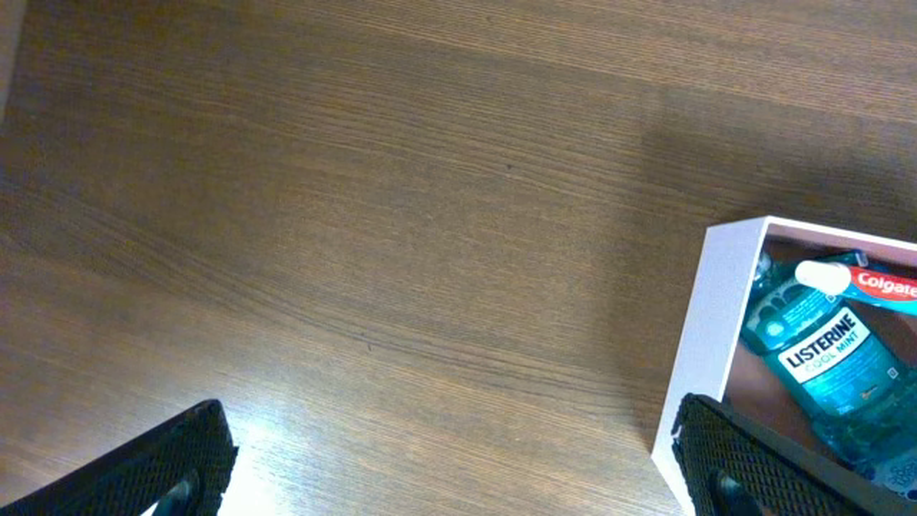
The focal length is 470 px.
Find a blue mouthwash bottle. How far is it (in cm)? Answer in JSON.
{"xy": [848, 380], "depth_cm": 31.5}
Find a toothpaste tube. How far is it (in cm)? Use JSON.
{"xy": [880, 288], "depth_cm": 30.0}
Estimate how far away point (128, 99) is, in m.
0.451
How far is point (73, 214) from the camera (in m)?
0.458
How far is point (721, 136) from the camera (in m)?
0.366
